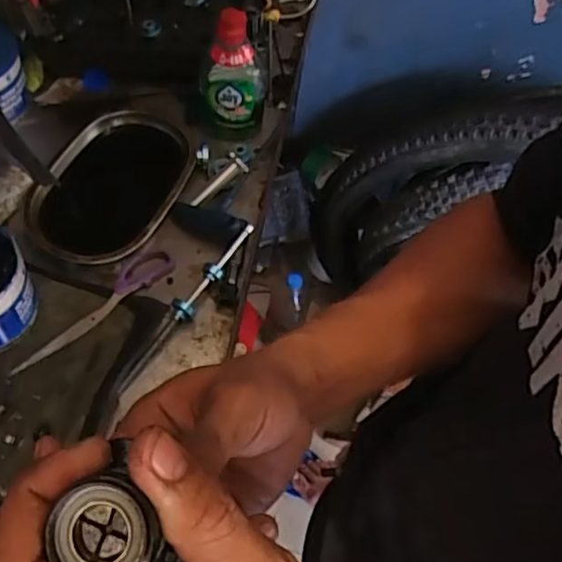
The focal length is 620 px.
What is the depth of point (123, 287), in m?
0.635
